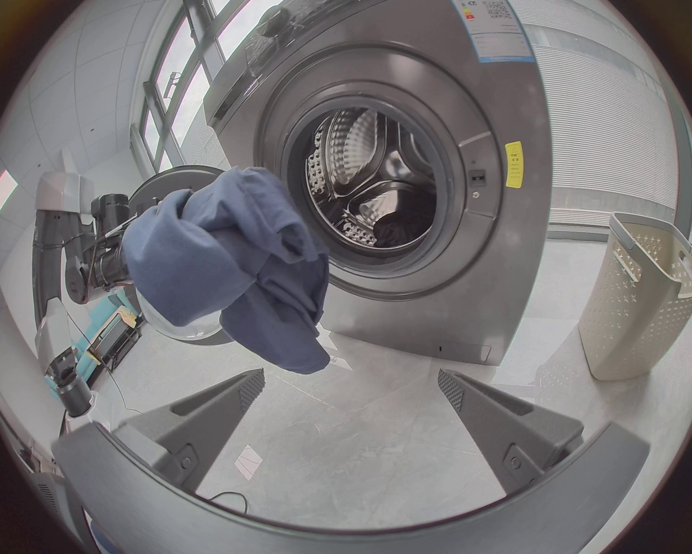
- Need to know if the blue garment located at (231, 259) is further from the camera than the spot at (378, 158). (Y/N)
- N
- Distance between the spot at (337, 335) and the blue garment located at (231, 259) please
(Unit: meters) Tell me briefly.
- Going straight from the spot at (337, 335) to the blue garment located at (231, 259) covers 0.613 meters.
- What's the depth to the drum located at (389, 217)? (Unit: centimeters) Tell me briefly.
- The camera sees the drum located at (389, 217) at a depth of 53.4 centimeters.
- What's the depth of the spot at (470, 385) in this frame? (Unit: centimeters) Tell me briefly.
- The spot at (470, 385) is at a depth of 7.0 centimeters.
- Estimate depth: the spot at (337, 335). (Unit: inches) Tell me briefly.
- From the viewpoint of this photo, the spot at (337, 335) is 27.2 inches away.
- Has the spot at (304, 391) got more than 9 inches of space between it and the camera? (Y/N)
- Y
